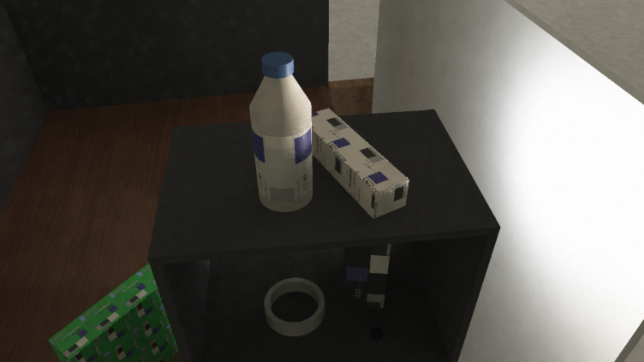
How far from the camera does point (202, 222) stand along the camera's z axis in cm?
54.3

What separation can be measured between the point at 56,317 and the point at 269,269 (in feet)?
1.902

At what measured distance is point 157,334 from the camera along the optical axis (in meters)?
0.947

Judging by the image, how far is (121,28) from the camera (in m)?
1.639

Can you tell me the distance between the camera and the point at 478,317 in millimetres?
1250

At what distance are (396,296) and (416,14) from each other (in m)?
0.930

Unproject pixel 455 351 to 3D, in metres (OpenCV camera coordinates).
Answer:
(0.184, 0.236, 0.685)

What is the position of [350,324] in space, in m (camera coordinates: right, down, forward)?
(0.043, 0.218, 0.752)

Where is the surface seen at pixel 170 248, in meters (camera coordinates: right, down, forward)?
(-0.156, 0.070, 0.512)

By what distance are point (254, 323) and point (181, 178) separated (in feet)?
0.907

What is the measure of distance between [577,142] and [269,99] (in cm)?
56.2

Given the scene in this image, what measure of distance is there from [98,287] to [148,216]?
25.0 cm

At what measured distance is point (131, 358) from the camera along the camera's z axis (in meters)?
0.911

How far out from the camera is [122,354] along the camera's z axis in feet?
2.913

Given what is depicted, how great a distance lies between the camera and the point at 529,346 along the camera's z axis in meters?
1.018

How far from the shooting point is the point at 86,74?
1711 mm

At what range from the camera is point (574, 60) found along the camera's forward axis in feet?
2.576
